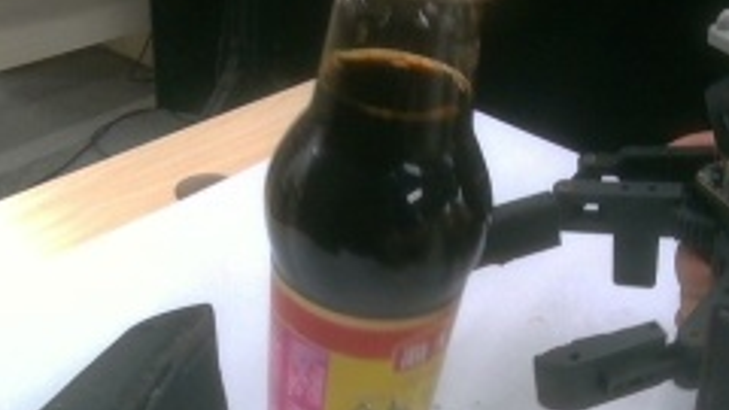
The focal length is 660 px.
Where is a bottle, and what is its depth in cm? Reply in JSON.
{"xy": [378, 195], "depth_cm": 16.4}
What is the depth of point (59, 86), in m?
1.88
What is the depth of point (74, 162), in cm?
162.8
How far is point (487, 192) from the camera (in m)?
0.18
